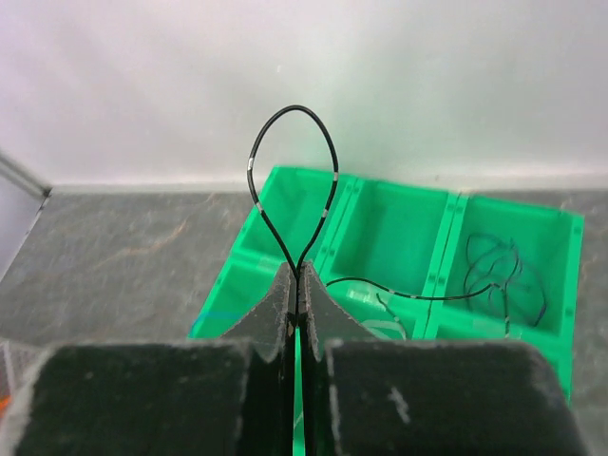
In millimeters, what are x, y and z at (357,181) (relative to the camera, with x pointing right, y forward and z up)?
(70, 468, 59)

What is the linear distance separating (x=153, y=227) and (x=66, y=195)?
0.25 m

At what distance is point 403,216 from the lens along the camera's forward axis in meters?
0.51

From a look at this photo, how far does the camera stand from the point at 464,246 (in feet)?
1.53

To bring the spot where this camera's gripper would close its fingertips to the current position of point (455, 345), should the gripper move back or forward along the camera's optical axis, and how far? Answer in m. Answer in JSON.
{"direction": "back", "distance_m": 0.115}

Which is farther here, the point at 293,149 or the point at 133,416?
the point at 293,149

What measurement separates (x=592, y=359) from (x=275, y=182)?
410 mm

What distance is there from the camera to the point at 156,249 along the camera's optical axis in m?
0.60

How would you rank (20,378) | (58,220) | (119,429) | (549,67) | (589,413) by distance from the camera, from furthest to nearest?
(58,220)
(20,378)
(549,67)
(589,413)
(119,429)

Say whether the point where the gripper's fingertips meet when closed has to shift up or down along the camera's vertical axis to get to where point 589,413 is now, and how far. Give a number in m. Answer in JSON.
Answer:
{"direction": "down", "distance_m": 0.160}

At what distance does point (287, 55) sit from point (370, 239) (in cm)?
25.3

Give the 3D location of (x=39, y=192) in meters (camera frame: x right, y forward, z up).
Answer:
(-0.551, 0.771, 0.076)

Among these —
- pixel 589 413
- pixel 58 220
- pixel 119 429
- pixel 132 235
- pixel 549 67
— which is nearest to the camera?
pixel 119 429

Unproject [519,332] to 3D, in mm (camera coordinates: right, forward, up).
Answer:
(196, 333, -94)

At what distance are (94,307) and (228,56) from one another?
425 millimetres

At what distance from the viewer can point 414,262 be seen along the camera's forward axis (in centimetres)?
47.3

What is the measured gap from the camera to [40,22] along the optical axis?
0.44 meters

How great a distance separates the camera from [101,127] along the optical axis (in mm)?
588

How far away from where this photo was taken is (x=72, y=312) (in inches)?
22.81

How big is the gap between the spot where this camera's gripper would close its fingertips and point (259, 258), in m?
0.30

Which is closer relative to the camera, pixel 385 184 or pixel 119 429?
pixel 119 429

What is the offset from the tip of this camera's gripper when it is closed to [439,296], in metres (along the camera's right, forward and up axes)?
(0.138, 0.218, -0.050)

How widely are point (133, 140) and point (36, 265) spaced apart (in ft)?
0.96

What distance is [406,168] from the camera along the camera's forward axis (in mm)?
547

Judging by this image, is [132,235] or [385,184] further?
[132,235]

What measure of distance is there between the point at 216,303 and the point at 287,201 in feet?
0.60

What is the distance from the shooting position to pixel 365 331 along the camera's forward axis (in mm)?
86
